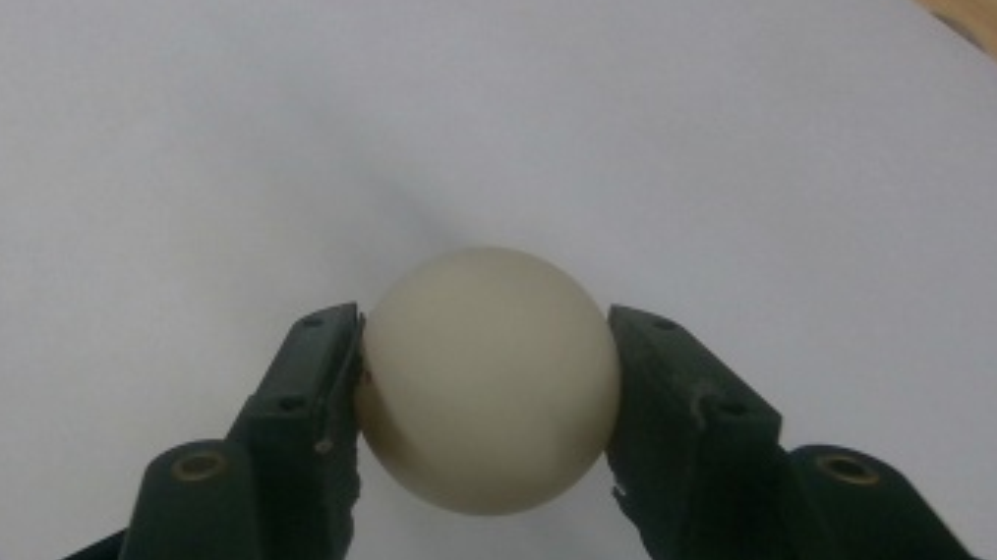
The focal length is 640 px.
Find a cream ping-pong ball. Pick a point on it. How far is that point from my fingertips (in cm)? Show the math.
Where the fingertips would meet: at (468, 361), depth ≈ 11.2 cm
Cream ping-pong ball: at (485, 396), depth ≈ 8.7 cm
Ahead = object depth - fingertip depth = 8.7 - 11.2 = -2.5 cm
Right of the fingertips ≈ 0.0 cm
Down from the fingertips ≈ 0.3 cm
Total distance = √(ahead² + right² + down²) = √((-2.5)² + 0.0² + 0.3²) = 2.5 cm
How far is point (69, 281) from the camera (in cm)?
21.7
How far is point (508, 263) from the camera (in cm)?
9.7
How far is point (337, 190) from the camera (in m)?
0.237
